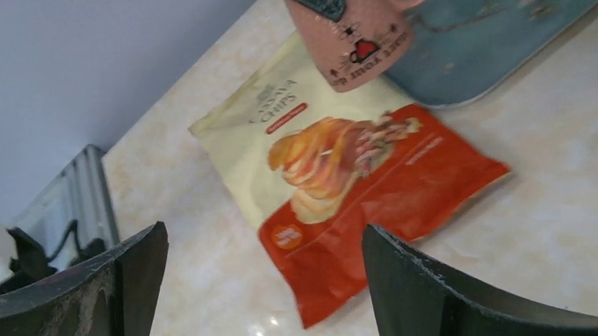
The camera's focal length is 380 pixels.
Which is nearer to the fingertips of the gripper, the chips bag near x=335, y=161 or the pink mug?
=> pink mug
